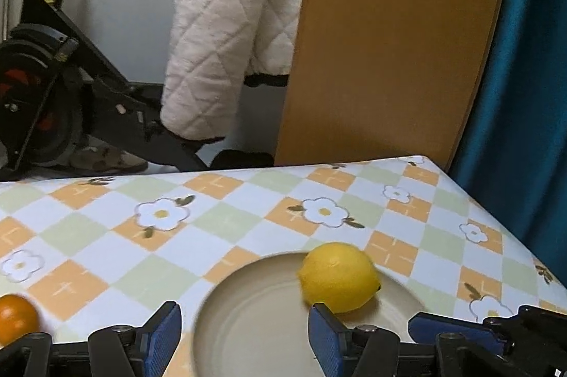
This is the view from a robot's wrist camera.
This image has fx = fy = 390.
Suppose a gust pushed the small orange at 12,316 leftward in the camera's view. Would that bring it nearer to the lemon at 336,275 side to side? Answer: No.
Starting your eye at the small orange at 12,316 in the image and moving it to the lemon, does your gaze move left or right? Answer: Right.
